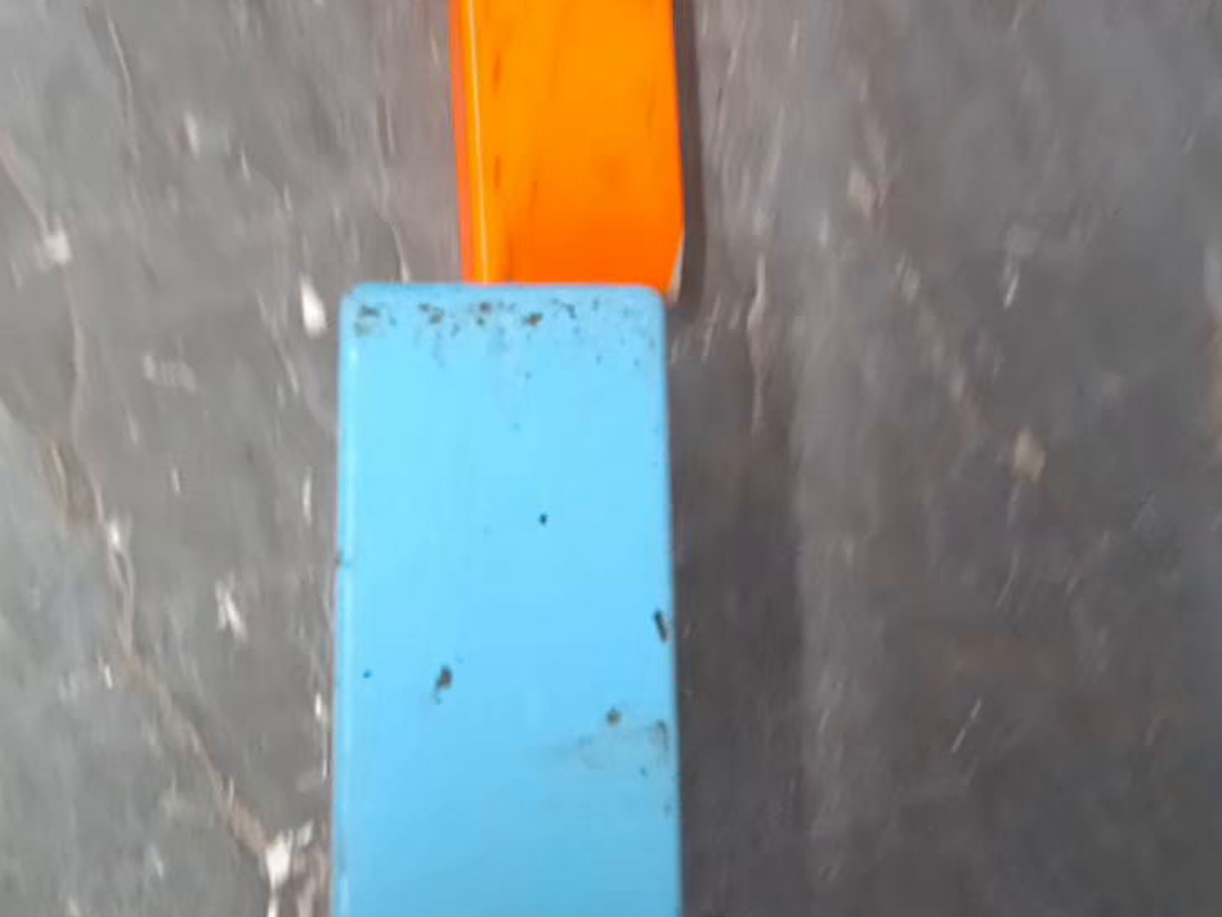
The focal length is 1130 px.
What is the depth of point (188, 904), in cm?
15.5
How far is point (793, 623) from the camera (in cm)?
17.1
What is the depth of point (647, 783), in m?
0.091
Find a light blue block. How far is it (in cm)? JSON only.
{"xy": [509, 763], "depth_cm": 9.0}
